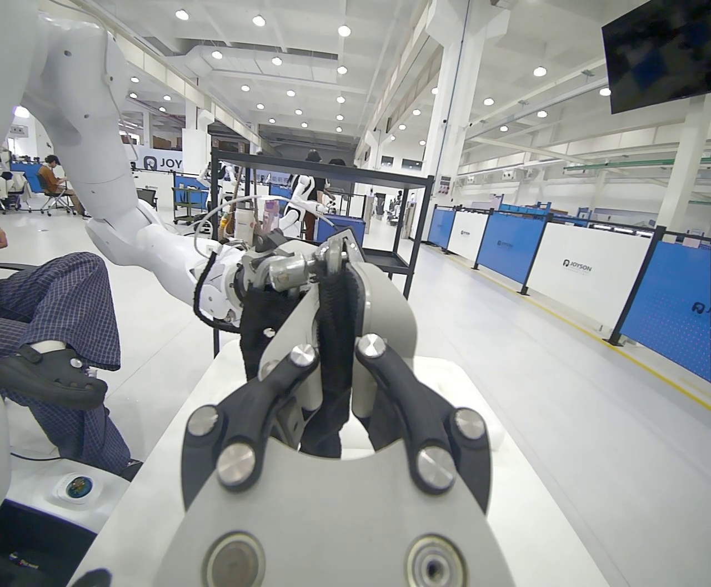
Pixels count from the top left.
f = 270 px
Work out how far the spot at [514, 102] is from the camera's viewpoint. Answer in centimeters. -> about 465 cm
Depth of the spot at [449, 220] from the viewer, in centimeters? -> about 536 cm
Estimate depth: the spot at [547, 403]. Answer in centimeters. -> about 154 cm
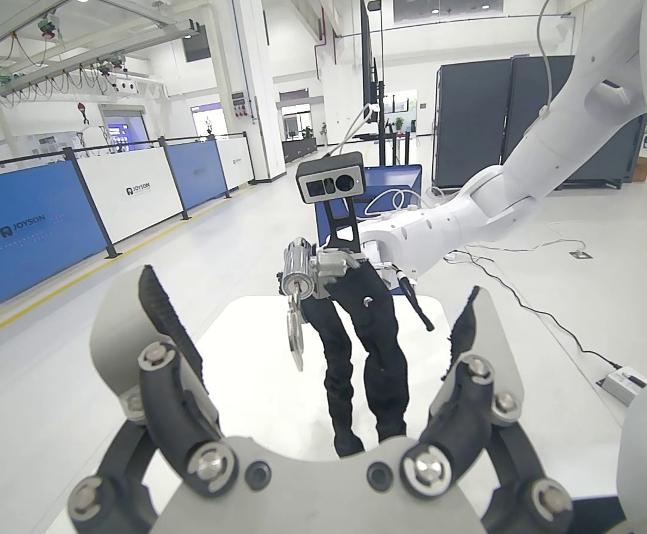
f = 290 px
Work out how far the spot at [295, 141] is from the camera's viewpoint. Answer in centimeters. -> about 665 cm
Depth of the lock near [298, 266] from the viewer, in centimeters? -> about 18 cm
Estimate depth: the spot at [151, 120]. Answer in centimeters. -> about 554 cm
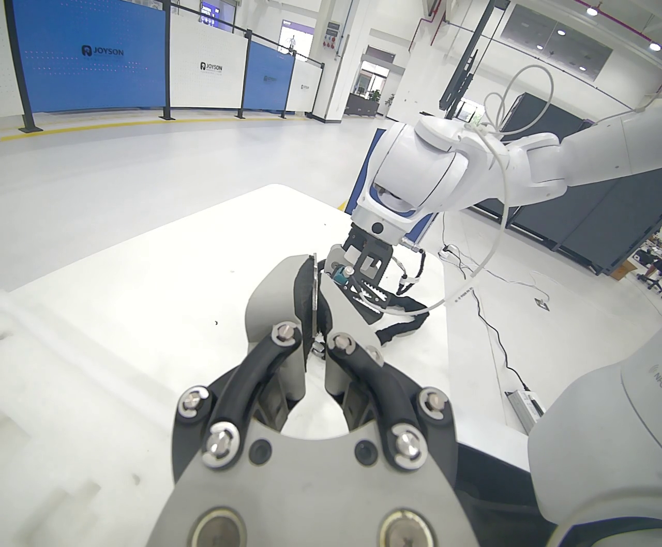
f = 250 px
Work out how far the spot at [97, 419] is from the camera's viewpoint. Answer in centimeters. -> about 23 cm
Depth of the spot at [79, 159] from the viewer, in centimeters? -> about 169 cm
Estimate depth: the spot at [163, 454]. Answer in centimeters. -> about 22 cm
